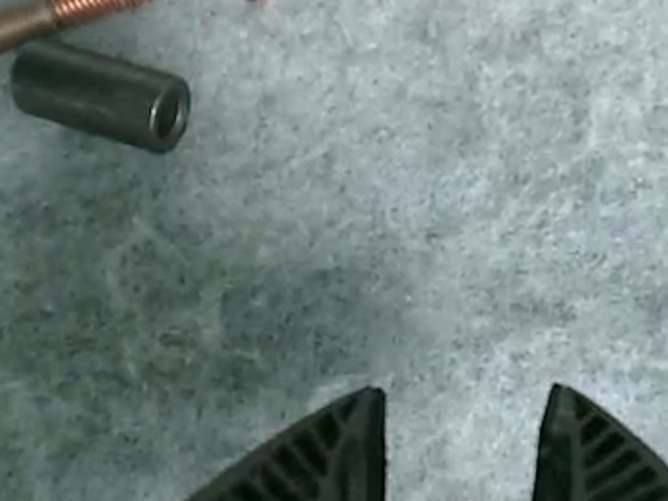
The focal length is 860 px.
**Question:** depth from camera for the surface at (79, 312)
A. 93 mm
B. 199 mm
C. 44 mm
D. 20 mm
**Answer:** B. 199 mm

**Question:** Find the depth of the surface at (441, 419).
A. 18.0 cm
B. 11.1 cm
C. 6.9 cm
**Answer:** A. 18.0 cm

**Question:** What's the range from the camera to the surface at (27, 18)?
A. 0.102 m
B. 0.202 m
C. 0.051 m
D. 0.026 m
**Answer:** B. 0.202 m

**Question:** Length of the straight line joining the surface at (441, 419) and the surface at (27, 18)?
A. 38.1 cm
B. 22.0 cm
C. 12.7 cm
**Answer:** C. 12.7 cm

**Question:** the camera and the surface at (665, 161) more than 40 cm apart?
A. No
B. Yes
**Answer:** A. No

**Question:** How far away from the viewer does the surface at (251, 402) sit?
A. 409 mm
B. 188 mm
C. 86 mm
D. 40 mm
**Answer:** B. 188 mm

